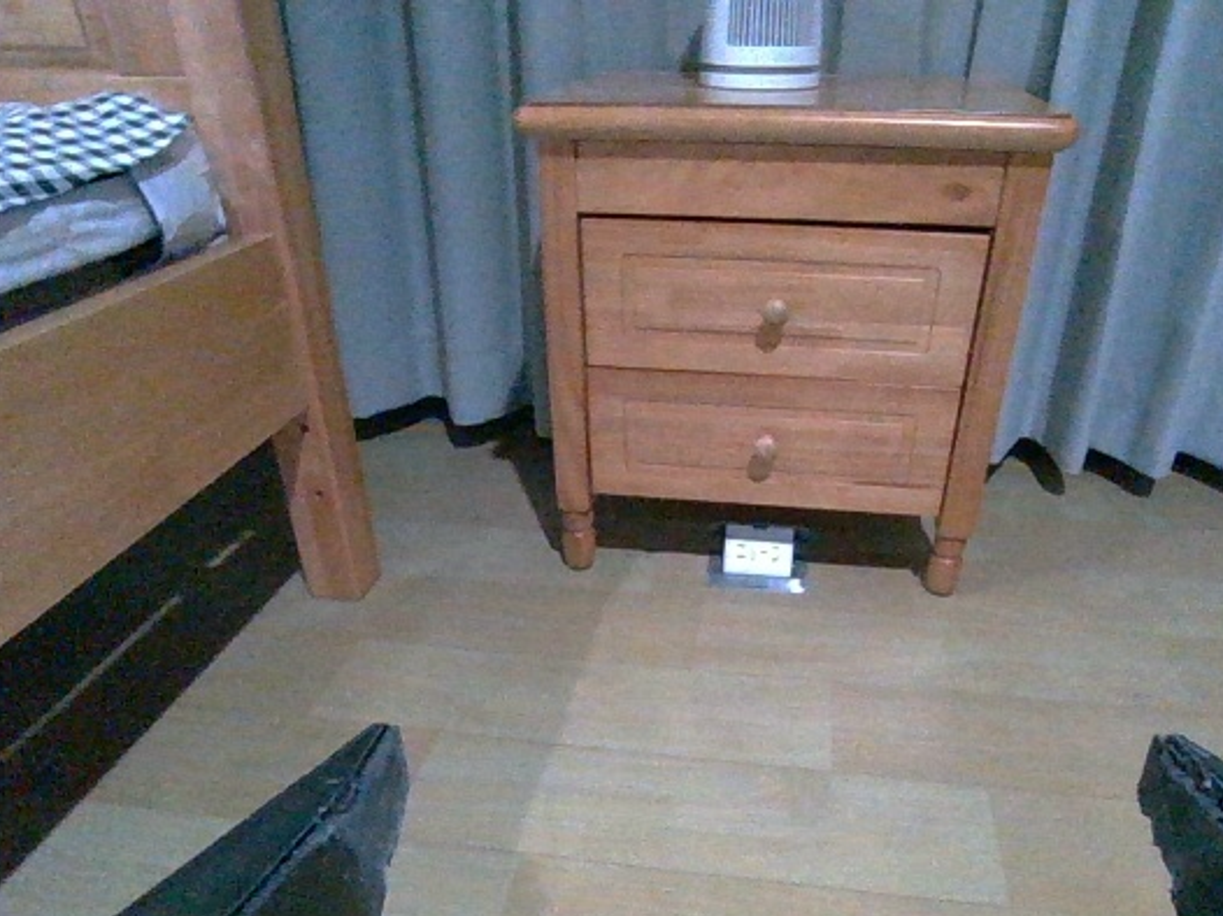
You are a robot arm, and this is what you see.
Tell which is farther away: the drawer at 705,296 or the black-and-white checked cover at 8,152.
drawer

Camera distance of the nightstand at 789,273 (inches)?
33.7

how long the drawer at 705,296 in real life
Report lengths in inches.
14.5

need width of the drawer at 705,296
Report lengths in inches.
5.4

